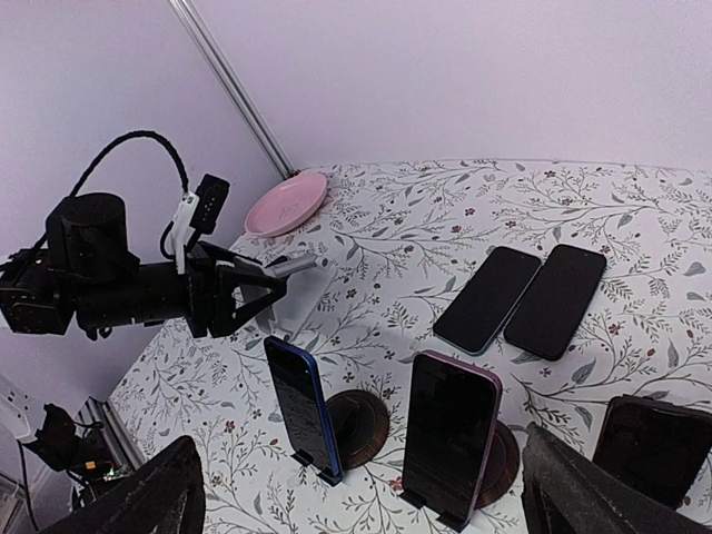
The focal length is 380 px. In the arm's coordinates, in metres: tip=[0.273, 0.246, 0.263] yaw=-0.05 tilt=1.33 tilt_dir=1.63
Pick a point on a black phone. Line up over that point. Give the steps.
Black phone: pixel (456, 395)
Spot straight below the gripper: below the image
Error right in the image: about 0.008 m
Error up in the image: about 0.088 m
Image right, in the arm's axes = (cos(yaw), sin(yaw)) = (cos(-0.05), sin(-0.05)) = (0.999, -0.050)
Image up, in the arm's axes = (-sin(yaw), cos(yaw)) = (0.050, 0.999)
Move = error right * image right + error up * image up = 0.008 * (0.999, -0.050) + 0.088 * (0.050, 0.999) = (0.012, 0.088) m
Target = tip + move = (0.273, 0.246) + (0.012, 0.088) = (0.285, 0.334) m
Distance to move = sqrt(0.012^2 + 0.088^2) = 0.089 m
Lined up already (within 0.02 m)? 0.089 >= 0.02, so no
